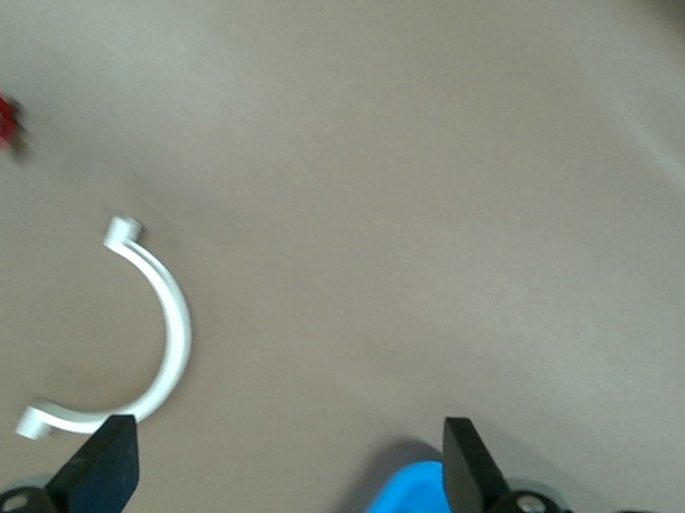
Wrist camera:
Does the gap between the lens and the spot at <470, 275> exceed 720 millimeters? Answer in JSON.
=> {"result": false}
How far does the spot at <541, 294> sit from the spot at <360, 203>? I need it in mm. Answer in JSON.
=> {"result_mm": 168}
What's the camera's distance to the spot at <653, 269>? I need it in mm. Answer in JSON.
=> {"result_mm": 435}
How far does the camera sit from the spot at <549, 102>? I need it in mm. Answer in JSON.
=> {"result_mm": 422}
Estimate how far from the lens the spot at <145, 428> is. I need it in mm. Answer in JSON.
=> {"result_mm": 439}
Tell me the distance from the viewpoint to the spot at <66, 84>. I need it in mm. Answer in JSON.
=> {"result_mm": 413}
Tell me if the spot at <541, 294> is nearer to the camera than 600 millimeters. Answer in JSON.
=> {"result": true}
